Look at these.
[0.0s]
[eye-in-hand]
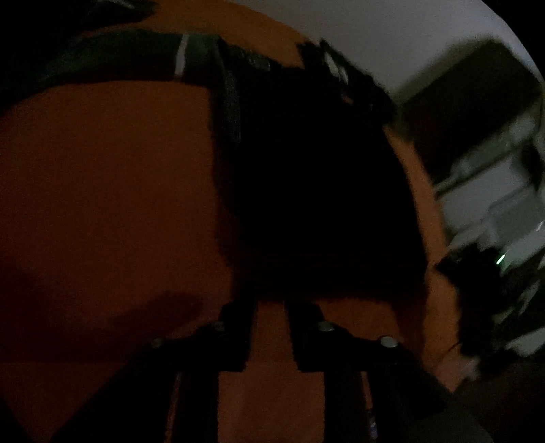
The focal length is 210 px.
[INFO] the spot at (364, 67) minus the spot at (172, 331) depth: 736 mm
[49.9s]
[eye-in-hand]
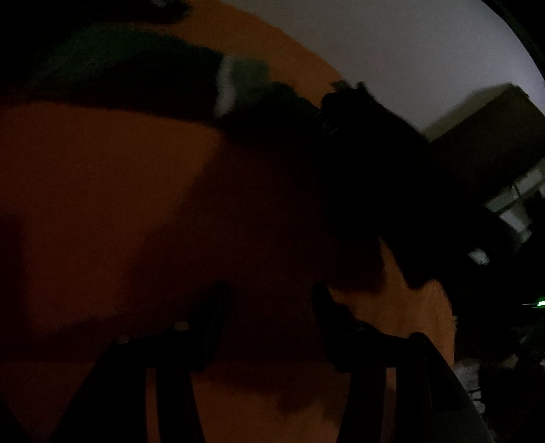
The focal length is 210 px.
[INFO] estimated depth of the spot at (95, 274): 79 mm
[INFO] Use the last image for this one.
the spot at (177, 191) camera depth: 123 mm
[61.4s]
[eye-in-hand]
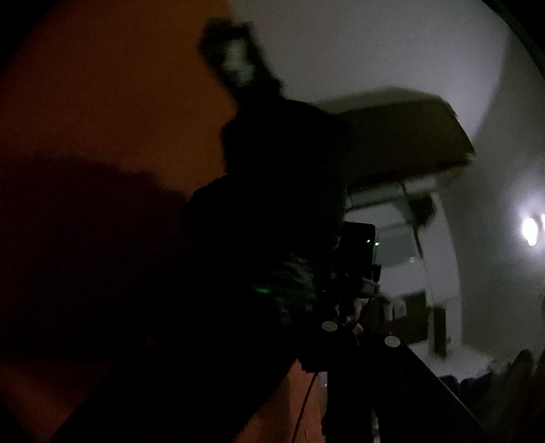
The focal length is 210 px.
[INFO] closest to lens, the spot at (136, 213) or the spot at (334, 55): The spot at (136, 213)
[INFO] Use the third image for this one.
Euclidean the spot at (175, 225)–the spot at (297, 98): 1282 mm
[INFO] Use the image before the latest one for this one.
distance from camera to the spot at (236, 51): 240 mm
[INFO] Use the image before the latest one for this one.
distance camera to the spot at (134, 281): 90 mm
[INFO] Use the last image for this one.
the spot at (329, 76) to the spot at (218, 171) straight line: 1186 mm
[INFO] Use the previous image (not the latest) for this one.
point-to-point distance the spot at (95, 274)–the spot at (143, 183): 62 mm
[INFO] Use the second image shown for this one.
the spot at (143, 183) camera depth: 111 mm
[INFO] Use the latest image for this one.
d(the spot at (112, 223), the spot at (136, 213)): 19 mm
